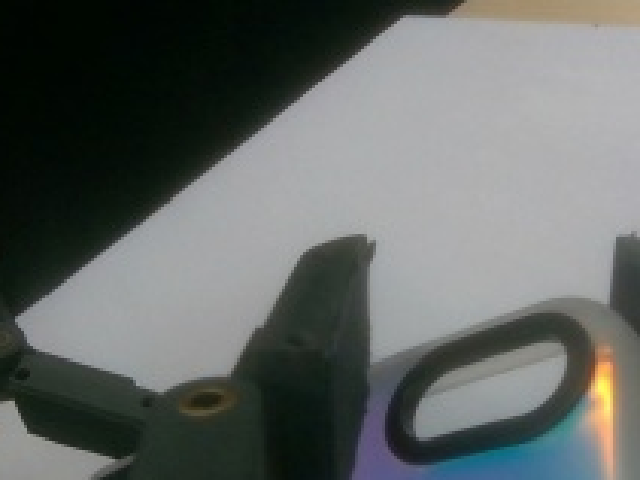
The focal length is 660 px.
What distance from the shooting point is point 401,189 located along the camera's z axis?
360mm

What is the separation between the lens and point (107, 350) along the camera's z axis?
380 mm

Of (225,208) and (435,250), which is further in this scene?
(225,208)

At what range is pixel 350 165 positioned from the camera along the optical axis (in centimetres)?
40.6

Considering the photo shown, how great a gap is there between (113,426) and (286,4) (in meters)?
0.962

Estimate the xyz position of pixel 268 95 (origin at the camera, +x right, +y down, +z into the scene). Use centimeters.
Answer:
(-7.3, -21.6, 101.7)

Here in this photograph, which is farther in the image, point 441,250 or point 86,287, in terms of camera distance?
point 86,287

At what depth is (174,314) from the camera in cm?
37.5

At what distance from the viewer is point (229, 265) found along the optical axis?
0.386 metres

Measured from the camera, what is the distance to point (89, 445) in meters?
0.170

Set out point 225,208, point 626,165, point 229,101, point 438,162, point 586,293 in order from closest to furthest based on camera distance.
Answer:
1. point 586,293
2. point 626,165
3. point 438,162
4. point 225,208
5. point 229,101

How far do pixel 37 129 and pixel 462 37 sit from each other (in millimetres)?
522

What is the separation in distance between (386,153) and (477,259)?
0.410 ft

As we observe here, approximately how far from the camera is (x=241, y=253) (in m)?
0.389

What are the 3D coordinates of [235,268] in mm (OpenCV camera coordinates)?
(-46, 16, 382)

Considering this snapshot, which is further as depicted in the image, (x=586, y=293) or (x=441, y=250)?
(x=441, y=250)

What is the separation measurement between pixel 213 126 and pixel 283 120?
473 millimetres

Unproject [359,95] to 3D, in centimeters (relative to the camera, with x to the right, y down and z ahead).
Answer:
(2.9, -10.3, 47.6)

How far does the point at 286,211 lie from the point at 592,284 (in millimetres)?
203

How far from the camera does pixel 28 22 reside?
0.785m

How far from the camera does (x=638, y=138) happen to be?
0.972 ft

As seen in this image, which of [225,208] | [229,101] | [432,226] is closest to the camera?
[432,226]

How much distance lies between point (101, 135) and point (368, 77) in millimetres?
460
